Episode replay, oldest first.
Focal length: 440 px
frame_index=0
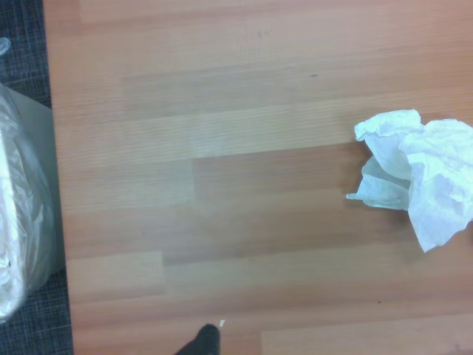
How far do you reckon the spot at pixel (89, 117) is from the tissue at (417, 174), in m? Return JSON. {"result_m": 0.305}
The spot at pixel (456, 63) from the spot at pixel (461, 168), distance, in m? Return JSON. {"result_m": 0.112}
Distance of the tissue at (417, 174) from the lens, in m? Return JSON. {"result_m": 0.376}
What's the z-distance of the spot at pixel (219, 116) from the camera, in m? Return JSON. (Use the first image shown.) {"result_m": 0.426}
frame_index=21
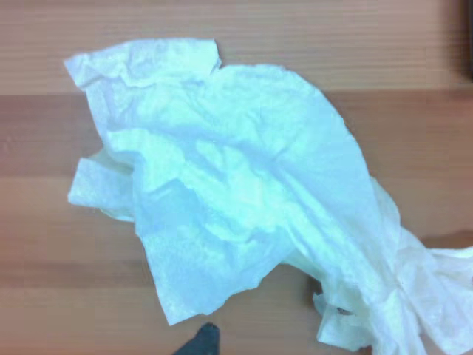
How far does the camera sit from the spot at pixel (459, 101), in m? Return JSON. {"result_m": 0.211}
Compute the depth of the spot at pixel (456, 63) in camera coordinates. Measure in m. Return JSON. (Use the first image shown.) {"result_m": 0.430}
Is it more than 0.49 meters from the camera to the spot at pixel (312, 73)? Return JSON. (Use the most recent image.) {"result": false}
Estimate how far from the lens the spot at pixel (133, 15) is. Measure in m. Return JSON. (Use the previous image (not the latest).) {"result_m": 0.430}
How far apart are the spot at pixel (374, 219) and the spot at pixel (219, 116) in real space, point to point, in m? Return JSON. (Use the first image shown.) {"result_m": 0.177}
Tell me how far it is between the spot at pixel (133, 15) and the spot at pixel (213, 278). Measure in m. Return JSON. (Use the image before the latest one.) {"result_m": 0.264}
